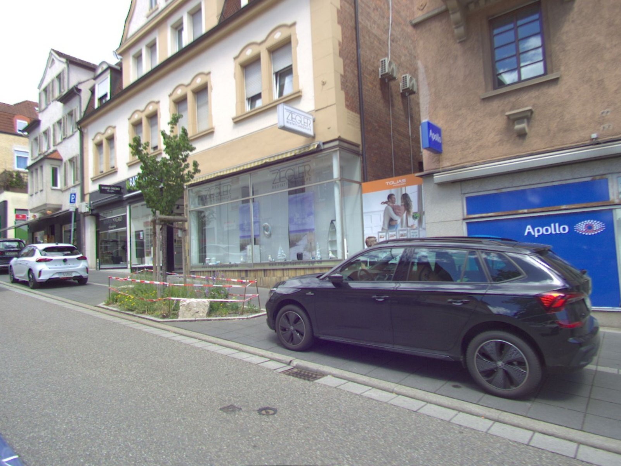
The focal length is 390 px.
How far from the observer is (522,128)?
7.63 m

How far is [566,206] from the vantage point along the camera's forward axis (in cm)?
726

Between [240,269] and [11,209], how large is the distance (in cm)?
2946

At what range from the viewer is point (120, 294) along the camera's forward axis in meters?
9.12

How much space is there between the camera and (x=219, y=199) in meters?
14.5

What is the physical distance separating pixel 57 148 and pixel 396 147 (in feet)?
70.4

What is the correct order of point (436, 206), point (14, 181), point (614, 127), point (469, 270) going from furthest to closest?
point (14, 181) > point (436, 206) > point (614, 127) > point (469, 270)

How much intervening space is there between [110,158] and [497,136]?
18108 millimetres

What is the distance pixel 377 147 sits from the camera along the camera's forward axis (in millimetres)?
12104

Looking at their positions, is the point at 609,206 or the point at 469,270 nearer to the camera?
the point at 469,270

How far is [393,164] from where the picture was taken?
1293 cm

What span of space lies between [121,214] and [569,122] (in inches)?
739

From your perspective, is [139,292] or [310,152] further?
[310,152]

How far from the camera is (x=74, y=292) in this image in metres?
11.4

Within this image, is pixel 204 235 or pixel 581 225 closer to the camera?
pixel 581 225

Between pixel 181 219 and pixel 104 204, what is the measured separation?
12261mm

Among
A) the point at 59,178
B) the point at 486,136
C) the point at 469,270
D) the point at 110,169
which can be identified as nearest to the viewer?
the point at 469,270

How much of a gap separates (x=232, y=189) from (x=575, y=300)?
1184 cm

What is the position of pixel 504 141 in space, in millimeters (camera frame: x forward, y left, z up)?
(7905, -3812, 1745)

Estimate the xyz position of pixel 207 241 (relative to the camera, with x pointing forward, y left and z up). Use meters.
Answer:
(14.92, 4.05, -0.33)

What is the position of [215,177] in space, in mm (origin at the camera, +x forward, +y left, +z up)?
(13427, 3358, 1891)

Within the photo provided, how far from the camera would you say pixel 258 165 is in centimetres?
1215

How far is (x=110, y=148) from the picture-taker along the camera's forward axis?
19311 millimetres
